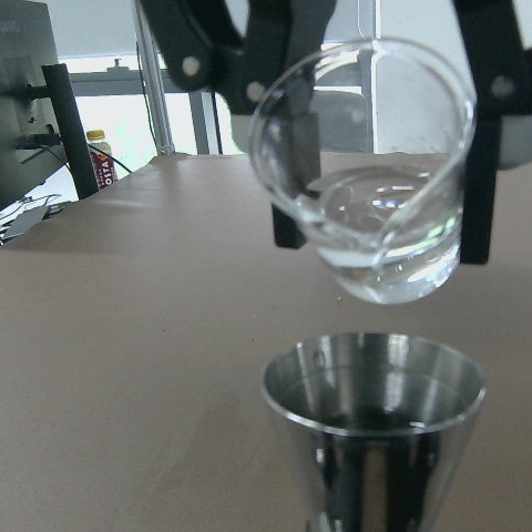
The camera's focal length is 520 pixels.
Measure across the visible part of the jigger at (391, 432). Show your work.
True size ≈ 3.9 cm
Opposite edges: (280, 432), (469, 432)
Size in pixels = 469 - 280 = 189 px
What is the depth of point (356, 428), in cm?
12.9
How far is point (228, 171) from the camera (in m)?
1.092
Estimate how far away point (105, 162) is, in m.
1.180
